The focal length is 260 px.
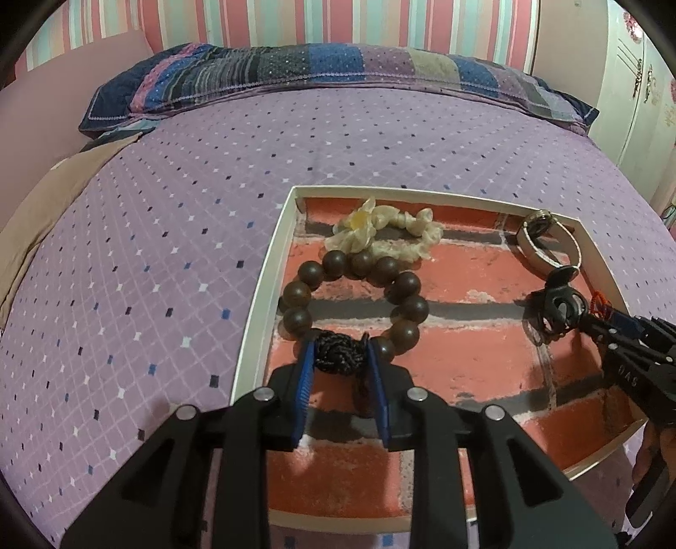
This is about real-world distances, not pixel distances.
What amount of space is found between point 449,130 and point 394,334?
0.431m

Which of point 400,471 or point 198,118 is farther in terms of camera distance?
point 198,118

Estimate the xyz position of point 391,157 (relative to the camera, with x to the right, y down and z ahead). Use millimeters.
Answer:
(71, -159, 317)

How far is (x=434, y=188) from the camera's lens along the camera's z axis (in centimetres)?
27.1

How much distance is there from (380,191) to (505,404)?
0.648 feet

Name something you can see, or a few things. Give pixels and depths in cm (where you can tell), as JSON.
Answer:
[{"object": "cream scrunchie", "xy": [389, 237], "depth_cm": 20.8}, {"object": "shallow white tray", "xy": [271, 262], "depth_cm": 17.2}, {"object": "beige cloth", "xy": [47, 203]}, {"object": "brown wooden bead bracelet", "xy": [359, 296]}, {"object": "purple diamond-pattern bedspread", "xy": [169, 211], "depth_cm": 26.6}, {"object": "patchwork pillow", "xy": [321, 72], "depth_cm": 60.6}]

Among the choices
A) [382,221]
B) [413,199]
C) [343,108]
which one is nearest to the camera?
[382,221]

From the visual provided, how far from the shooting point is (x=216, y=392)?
144 millimetres

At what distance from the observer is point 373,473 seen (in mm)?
115

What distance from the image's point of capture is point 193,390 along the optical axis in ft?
0.468

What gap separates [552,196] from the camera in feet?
0.949

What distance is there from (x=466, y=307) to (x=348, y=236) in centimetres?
10.5

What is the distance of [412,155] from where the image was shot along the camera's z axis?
322 mm

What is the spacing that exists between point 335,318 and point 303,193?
4.64 inches

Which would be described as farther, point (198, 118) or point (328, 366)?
point (198, 118)

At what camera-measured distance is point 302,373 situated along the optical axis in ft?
0.290

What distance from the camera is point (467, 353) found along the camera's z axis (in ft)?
0.516

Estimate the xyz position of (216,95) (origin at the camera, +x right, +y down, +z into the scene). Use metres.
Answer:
(-0.387, -0.579, 0.611)
